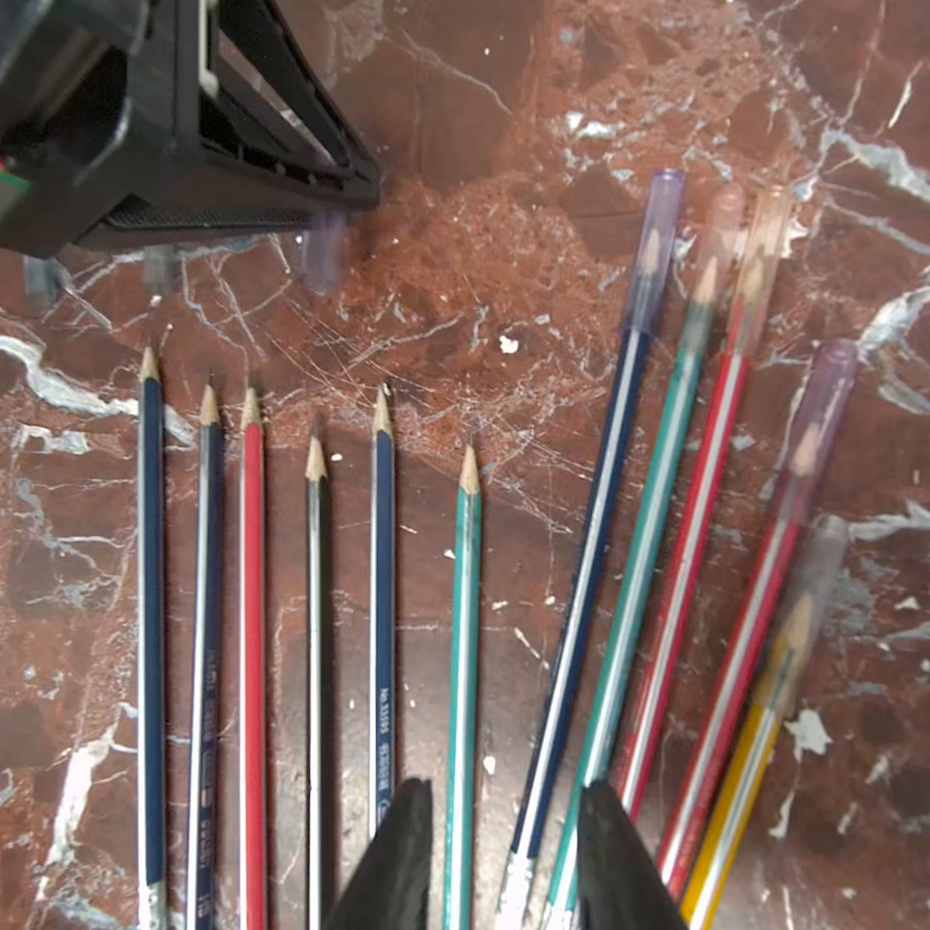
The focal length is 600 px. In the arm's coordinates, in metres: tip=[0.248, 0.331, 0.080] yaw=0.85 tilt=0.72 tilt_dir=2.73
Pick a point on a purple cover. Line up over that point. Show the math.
Purple cover: pixel (322, 246)
Where the gripper would land: (568, 727)
Gap right in the picture ≈ -0.081 m
Gap up in the picture ≈ 0.138 m
Picture right, in the arm's axes = (cos(yaw), sin(yaw)) = (cos(0.85), sin(0.85)) = (0.660, 0.751)
Picture up, in the arm's axes = (-sin(yaw), cos(yaw)) = (-0.751, 0.660)
Move = gap right × picture right + gap up × picture up = -0.081 × (0.660, 0.751) + 0.138 × (-0.751, 0.660) = (-0.157, 0.030) m
Goal = tip + move = (0.248, 0.331) + (-0.157, 0.030) = (0.091, 0.361) m
Length of the move = √((-0.157)² + 0.030²) = 0.160 m
Lined up before moving (within 0.02 m)? 0.160 ≥ 0.02, so no
